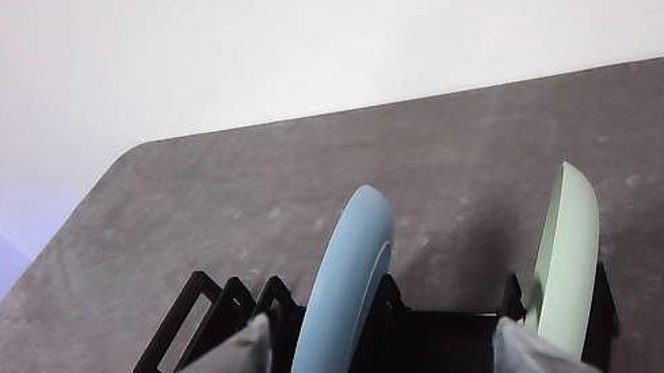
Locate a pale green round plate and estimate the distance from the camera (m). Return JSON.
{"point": [563, 259], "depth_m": 0.32}
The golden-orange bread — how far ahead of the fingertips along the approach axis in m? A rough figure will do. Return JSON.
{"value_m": null}
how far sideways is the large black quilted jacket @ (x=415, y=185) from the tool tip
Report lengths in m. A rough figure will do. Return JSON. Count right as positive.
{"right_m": null}
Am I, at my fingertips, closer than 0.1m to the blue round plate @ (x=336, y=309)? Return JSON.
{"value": false}
